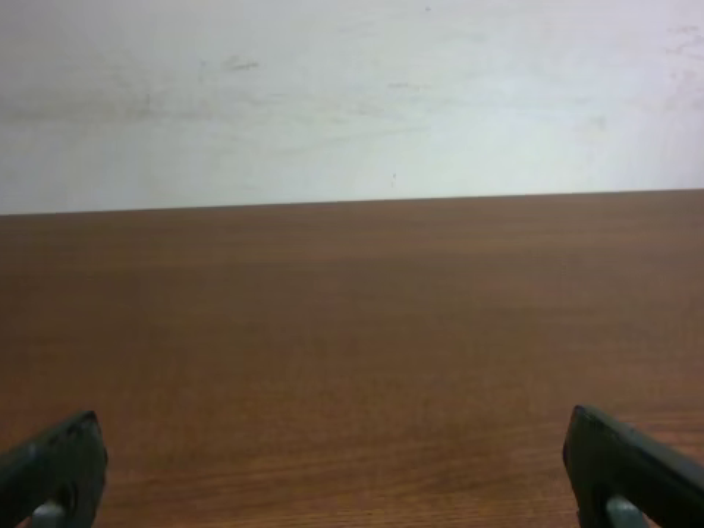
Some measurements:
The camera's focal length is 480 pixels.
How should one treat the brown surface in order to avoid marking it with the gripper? Keep the gripper tips from pressing or dragging against the surface.
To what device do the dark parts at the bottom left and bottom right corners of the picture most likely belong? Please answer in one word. Gripper
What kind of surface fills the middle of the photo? A brown, wood-grained surface
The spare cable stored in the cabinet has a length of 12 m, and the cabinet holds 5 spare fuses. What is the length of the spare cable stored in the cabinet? 12 m
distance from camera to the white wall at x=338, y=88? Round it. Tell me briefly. Roughly 22 inches.
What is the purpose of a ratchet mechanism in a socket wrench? It allows the handle to swing back without turning the fastener, so that the socket need not be removed and refitted.
